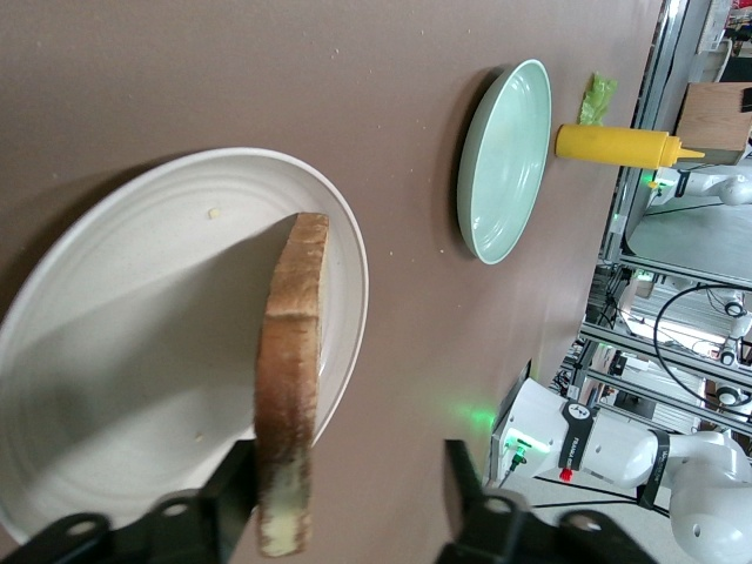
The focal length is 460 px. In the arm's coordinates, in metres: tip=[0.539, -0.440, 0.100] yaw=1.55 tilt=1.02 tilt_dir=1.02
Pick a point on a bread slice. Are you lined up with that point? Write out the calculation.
Bread slice: pixel (290, 329)
Spot straight below the gripper: (185, 360)
Offset right in the image: about -0.001 m
Offset up in the image: about 0.049 m
Image right, in the arm's axes = (cos(yaw), sin(yaw)) = (cos(1.55), sin(1.55)) = (0.021, 1.000)
Image up, in the arm's axes = (-sin(yaw), cos(yaw)) = (-1.000, 0.021)
Move = offset right * image right + offset up * image up = -0.001 * (0.021, 1.000) + 0.049 * (-1.000, 0.021) = (-0.049, 0.000) m
Target = tip + move = (0.539, -0.440) + (-0.049, 0.000) = (0.490, -0.440) m
Length of the move = sqrt((-0.049)^2 + 0.000^2) = 0.049 m
Lined up (within 0.02 m)? 0.049 >= 0.02, so no
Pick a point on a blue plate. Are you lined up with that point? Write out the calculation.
Blue plate: pixel (505, 149)
Spot straight below the gripper: (185, 360)
Offset right in the image: about 0.406 m
Offset up in the image: about 0.012 m
Image right, in the arm's axes = (cos(yaw), sin(yaw)) = (cos(1.55), sin(1.55)) = (0.021, 1.000)
Image up, in the arm's axes = (-sin(yaw), cos(yaw)) = (-1.000, 0.021)
Move = offset right * image right + offset up * image up = 0.406 * (0.021, 1.000) + 0.012 * (-1.000, 0.021) = (-0.003, 0.406) m
Target = tip + move = (0.539, -0.440) + (-0.003, 0.406) = (0.536, -0.034) m
Length of the move = sqrt((-0.003)^2 + 0.406^2) = 0.406 m
Lined up (within 0.02 m)? 0.406 >= 0.02, so no
